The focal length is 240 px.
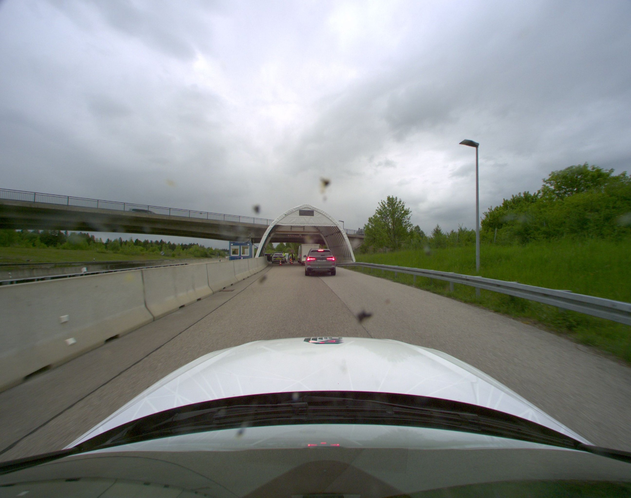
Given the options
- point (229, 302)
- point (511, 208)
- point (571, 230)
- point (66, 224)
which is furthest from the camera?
point (66, 224)

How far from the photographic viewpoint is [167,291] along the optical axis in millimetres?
6172

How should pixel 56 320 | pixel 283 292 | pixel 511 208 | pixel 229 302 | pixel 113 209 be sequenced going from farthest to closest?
1. pixel 113 209
2. pixel 511 208
3. pixel 283 292
4. pixel 229 302
5. pixel 56 320

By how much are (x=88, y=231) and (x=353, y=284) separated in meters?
46.9

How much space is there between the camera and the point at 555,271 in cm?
744

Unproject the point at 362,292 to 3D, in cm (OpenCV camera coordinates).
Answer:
(155, 161, 853)

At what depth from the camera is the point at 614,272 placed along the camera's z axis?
19.8 ft

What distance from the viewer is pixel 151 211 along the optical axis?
32190mm

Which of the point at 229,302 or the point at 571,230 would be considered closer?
the point at 229,302

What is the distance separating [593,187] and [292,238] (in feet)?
148

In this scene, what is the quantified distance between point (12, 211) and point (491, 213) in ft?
166

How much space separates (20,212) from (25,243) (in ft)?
193

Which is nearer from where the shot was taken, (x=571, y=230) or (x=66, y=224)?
(x=571, y=230)

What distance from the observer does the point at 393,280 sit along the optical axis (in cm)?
1188

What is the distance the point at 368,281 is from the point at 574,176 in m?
22.3

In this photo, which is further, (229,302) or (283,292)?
(283,292)

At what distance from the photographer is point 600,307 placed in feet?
11.8

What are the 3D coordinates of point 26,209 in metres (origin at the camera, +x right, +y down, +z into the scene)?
(-32.92, -4.22, 26.53)

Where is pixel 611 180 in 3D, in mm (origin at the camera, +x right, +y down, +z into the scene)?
(20658, -4672, 16726)

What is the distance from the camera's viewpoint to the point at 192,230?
121 feet

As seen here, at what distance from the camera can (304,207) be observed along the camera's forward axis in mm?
25507

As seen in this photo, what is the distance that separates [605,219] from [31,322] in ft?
65.6

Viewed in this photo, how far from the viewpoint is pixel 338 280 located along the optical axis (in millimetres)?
12247
